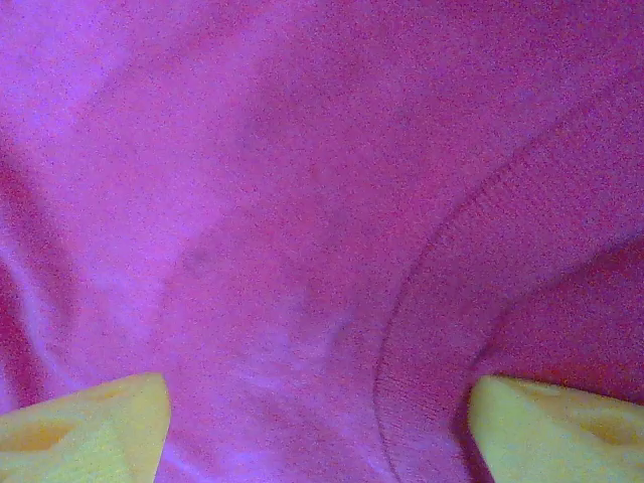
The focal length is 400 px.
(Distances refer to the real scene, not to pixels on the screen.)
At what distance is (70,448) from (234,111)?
78 millimetres

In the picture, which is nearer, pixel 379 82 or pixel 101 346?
pixel 379 82

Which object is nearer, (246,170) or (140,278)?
(246,170)

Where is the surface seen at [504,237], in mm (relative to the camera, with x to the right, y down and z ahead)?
(36, -1, 76)

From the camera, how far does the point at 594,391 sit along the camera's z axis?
0.252ft

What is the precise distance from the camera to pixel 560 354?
7.8 cm

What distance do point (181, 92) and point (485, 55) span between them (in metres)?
0.077

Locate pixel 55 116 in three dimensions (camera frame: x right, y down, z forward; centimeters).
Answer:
(-9.4, -4.5, 14.0)

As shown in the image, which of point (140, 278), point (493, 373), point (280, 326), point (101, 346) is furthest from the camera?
point (101, 346)

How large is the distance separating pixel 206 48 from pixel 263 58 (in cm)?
1.8

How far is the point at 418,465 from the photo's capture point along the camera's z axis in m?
0.104

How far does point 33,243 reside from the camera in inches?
6.86

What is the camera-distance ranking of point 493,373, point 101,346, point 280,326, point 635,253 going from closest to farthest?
point 635,253 → point 493,373 → point 280,326 → point 101,346

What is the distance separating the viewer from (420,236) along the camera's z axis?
8.5 centimetres

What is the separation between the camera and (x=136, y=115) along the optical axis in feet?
0.390

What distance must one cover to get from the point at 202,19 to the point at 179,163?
0.039 meters

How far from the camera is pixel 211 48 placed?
3.86 inches

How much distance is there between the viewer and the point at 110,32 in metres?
0.114

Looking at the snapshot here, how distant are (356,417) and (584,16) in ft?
0.336

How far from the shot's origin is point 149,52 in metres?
0.109

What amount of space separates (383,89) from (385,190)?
0.021 m

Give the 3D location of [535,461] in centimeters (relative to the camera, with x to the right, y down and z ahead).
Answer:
(4.0, 4.0, 7.1)

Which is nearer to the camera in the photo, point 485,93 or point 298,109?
point 485,93
